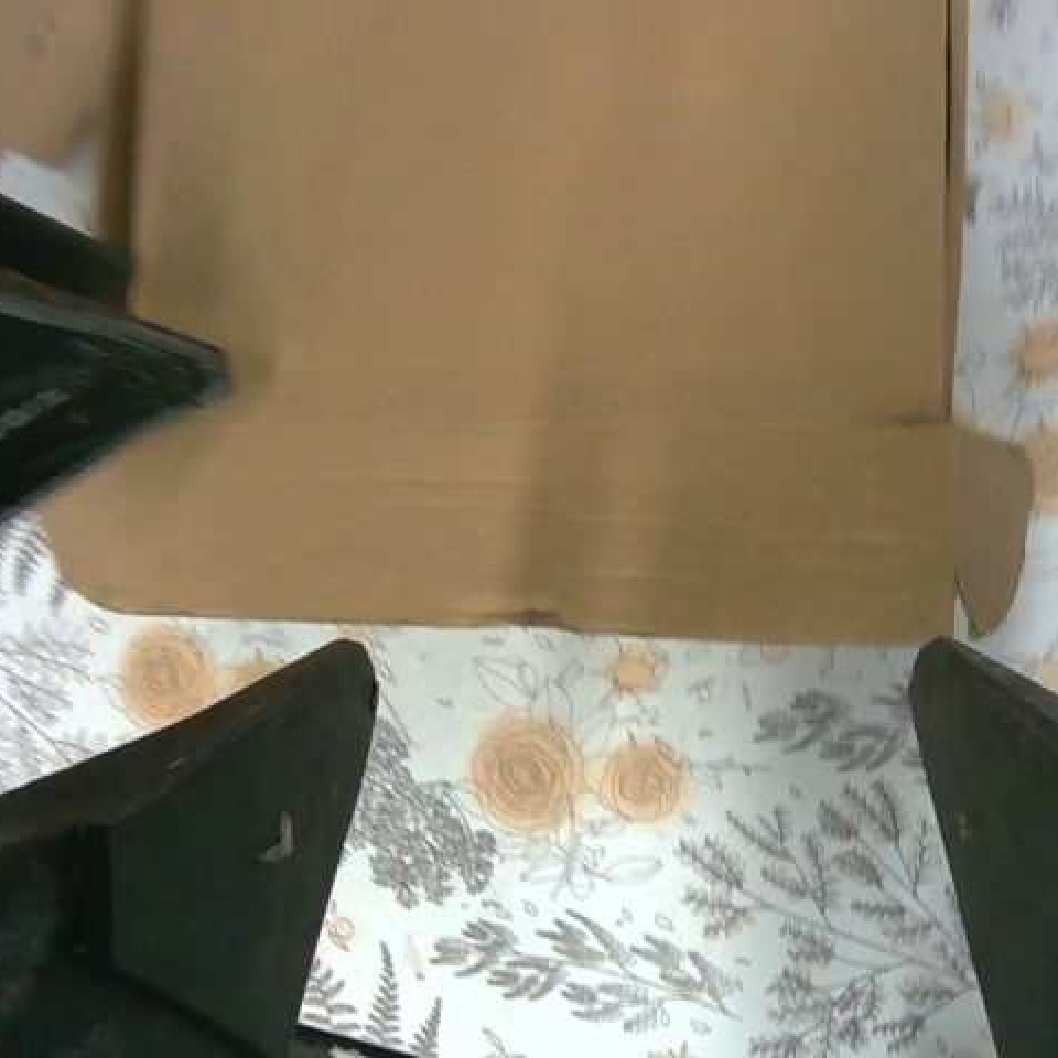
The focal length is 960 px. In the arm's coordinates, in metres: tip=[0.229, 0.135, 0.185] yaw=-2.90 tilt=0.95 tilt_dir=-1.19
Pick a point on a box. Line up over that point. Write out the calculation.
Box: at (549, 236)
Spot straight below the gripper: (722, 630)
Offset right in the picture: about -0.050 m
Offset up in the picture: about 0.113 m
Picture right, in the arm's axes = (cos(yaw), sin(yaw)) = (cos(-2.90), sin(-2.90)) = (-0.971, -0.239)
Picture up, in the arm's axes = (-sin(yaw), cos(yaw)) = (0.239, -0.971)
Move = offset right * picture right + offset up * picture up = -0.050 * (-0.971, -0.239) + 0.113 * (0.239, -0.971) = (0.076, -0.098) m
Goal = tip + move = (0.229, 0.135) + (0.076, -0.098) = (0.305, 0.037) m
Length of the move = sqrt(0.076^2 + (-0.098)^2) = 0.124 m
Lined up already (within 0.02 m)? 0.124 >= 0.02, so no
